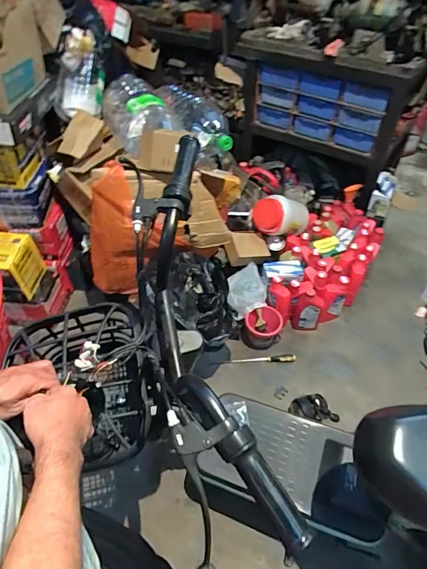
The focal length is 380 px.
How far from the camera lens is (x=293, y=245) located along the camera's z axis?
178.3cm

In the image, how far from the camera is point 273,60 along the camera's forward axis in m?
1.76

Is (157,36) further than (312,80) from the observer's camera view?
Yes

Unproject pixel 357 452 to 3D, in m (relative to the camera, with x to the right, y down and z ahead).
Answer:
(0.290, 0.339, 0.761)

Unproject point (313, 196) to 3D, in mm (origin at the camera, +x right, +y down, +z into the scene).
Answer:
(573, -508, 2171)

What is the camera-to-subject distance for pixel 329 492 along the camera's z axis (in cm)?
97.8

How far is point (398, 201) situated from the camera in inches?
94.25

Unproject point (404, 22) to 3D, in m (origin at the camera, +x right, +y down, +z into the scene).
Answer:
(0.712, -0.979, 1.409)

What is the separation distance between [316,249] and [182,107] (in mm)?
900

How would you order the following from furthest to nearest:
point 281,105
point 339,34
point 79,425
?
point 281,105
point 339,34
point 79,425

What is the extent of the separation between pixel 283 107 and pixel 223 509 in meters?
1.80

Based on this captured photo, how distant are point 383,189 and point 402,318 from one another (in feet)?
2.43

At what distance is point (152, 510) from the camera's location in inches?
47.59

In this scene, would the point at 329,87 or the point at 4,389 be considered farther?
the point at 329,87

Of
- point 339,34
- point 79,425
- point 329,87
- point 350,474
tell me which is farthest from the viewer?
point 329,87

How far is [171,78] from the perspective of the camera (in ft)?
7.00

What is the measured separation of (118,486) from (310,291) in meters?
1.03

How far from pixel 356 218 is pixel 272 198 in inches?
20.04

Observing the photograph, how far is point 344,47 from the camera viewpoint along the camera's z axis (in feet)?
5.11

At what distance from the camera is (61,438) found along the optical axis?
1.459 feet

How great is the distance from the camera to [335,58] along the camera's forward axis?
158.6 centimetres

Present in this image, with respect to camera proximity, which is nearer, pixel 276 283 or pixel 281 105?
pixel 276 283

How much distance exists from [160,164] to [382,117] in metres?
1.05
